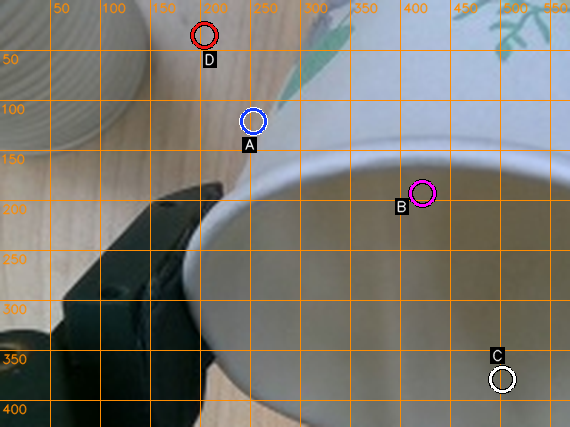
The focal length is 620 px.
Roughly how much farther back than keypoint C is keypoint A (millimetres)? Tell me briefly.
119 millimetres more distance.
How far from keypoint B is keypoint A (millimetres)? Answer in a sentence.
I'd say 109 millimetres.
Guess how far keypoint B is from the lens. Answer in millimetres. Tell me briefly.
Roughly 116 millimetres.
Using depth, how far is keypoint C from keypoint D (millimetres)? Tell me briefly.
Around 162 millimetres.
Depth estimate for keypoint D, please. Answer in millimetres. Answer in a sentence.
It's 218 millimetres away.
